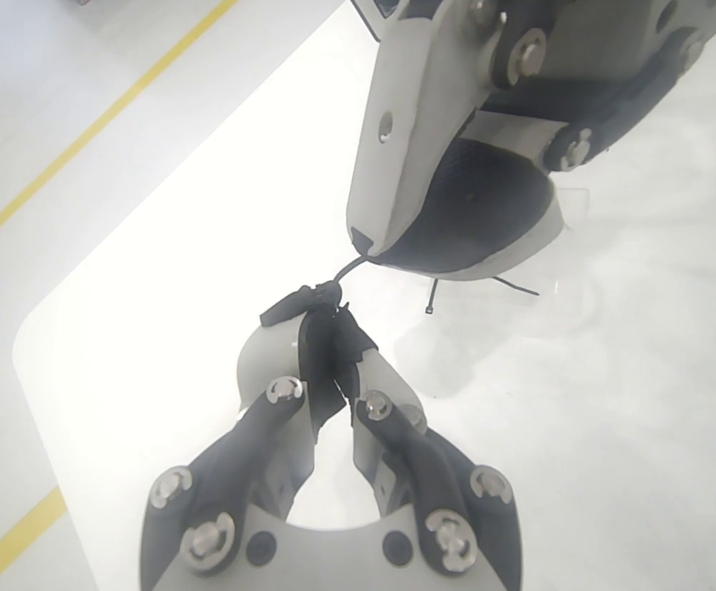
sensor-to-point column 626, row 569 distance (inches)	7
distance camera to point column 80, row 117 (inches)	68
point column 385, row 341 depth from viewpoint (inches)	10
